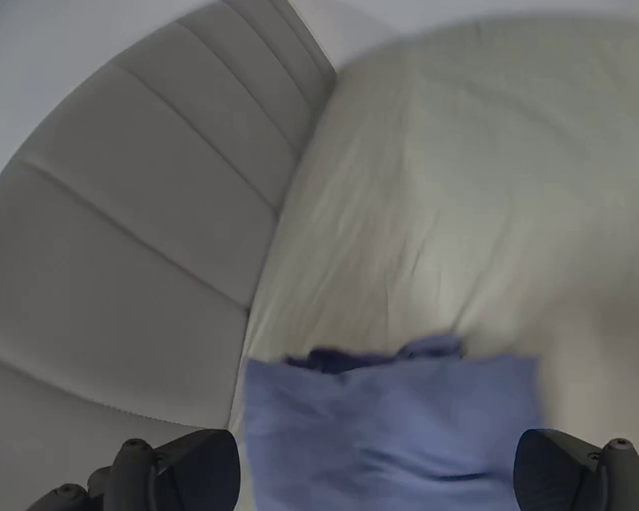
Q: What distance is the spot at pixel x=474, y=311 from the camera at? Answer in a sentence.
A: Measured from the camera, the spot at pixel x=474, y=311 is 220mm away.
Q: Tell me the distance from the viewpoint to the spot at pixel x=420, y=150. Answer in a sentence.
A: The z-distance from the camera to the spot at pixel x=420, y=150 is 367mm.
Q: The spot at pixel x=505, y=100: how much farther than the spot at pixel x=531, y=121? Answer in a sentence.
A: The additional distance from the camera to the spot at pixel x=505, y=100, beyond the spot at pixel x=531, y=121, is 46mm.
